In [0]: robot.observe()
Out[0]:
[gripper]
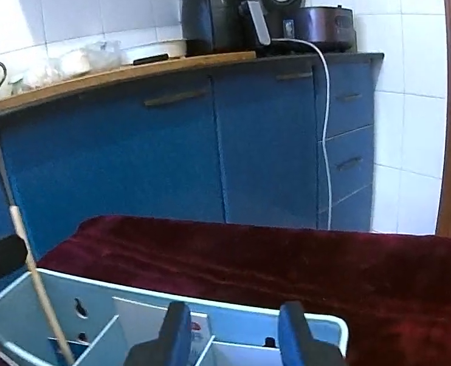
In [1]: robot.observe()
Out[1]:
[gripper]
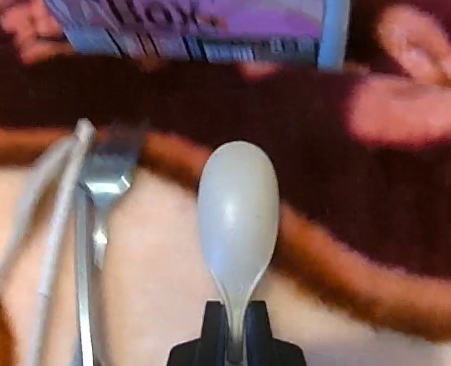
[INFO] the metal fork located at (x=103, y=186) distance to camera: 0.164 m
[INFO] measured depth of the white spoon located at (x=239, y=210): 0.125 m
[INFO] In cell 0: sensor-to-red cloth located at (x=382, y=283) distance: 0.328 m
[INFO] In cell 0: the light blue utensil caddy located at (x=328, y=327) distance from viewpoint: 0.152 m
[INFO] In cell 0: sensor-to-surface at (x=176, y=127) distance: 0.777 m
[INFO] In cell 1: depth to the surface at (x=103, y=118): 0.194 m
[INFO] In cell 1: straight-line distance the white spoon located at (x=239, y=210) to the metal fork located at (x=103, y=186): 0.072 m
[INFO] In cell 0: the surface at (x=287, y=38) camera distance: 1.174 m
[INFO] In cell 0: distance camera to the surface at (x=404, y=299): 0.301 m
